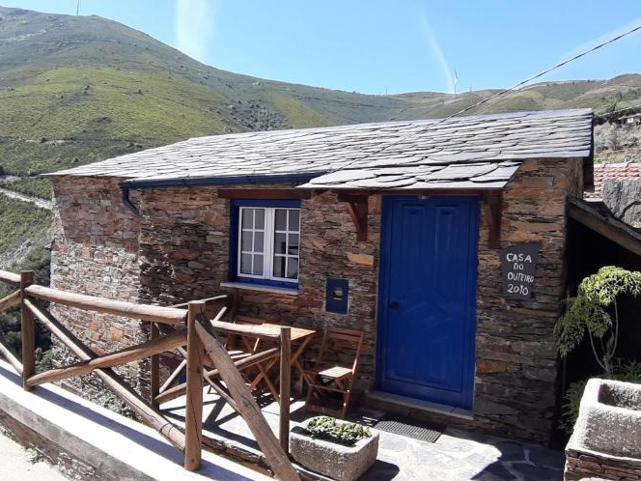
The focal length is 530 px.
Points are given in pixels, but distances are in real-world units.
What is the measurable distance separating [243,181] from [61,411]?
12.7 ft

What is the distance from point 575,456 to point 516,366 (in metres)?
1.76

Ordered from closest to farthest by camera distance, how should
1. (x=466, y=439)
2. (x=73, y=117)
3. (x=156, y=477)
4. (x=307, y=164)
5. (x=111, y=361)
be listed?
(x=156, y=477)
(x=111, y=361)
(x=466, y=439)
(x=307, y=164)
(x=73, y=117)

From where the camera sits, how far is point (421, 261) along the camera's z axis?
6.09 metres

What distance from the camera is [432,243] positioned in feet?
19.8

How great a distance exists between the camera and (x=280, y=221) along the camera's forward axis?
23.9 feet

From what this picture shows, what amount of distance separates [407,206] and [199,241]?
3.29 metres

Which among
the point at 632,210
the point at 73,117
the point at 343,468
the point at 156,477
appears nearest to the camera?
the point at 156,477

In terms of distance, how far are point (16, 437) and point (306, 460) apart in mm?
2355

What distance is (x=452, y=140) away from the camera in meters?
6.98

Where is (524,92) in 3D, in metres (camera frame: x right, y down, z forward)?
(20.62, -15.00, 53.85)

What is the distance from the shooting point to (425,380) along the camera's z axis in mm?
6126

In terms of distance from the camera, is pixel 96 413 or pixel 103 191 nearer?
pixel 96 413

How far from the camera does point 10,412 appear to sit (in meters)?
4.17

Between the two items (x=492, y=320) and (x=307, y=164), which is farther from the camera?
(x=307, y=164)

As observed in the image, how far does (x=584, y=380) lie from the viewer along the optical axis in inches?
225

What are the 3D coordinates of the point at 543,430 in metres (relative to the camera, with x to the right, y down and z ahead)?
(2.25, 1.92, 5.40)

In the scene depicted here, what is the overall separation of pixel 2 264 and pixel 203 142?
1995cm

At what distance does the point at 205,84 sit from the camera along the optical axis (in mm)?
69345

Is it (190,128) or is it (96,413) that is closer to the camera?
(96,413)

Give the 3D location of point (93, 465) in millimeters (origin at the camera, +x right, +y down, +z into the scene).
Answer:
(-1480, 1459, 3384)

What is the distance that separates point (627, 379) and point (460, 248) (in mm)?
2041

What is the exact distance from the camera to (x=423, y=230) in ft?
19.9
